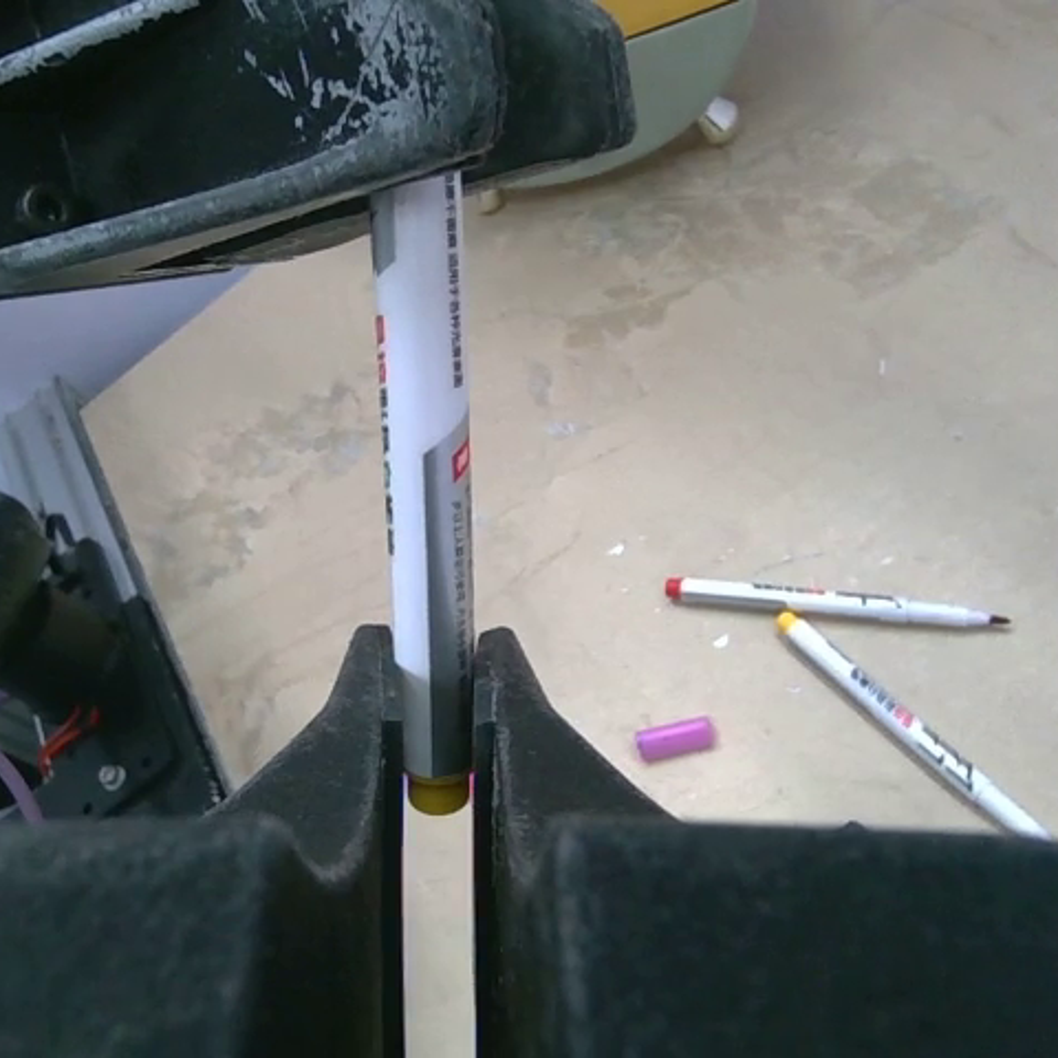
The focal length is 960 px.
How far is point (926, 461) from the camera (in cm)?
41.3
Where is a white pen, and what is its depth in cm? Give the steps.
Position in the image: (717, 594)
Edges: (666, 587), (1008, 621)
Size in the image = √((1008 - 666)² + (621 - 587)²) = 344 px
True size ≈ 13.4 cm
Depth = focal length × true size / size in the image = 960 × 13.4 / 344 = 37.4 cm
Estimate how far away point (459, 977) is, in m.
0.385
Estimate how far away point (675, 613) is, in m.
0.428
